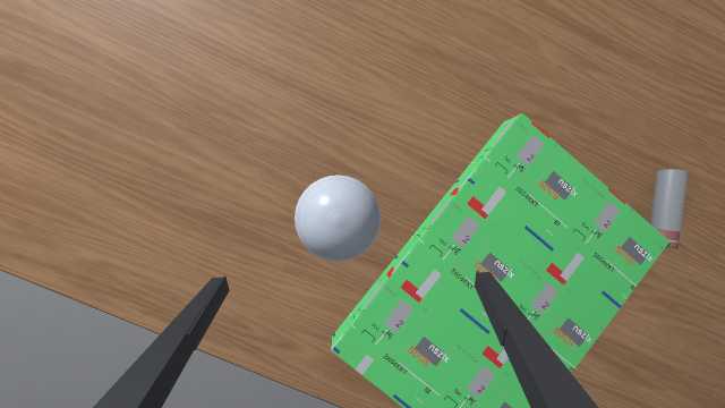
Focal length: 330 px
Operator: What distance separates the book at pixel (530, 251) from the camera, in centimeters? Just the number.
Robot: 27.4
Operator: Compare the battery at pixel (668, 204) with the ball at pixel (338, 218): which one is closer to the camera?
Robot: ball
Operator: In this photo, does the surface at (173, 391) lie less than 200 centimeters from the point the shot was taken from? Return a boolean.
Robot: True
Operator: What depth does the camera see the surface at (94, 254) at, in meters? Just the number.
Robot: 0.278
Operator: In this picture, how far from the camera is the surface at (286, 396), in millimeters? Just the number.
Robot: 1004
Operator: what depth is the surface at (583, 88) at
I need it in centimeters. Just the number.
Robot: 31.1
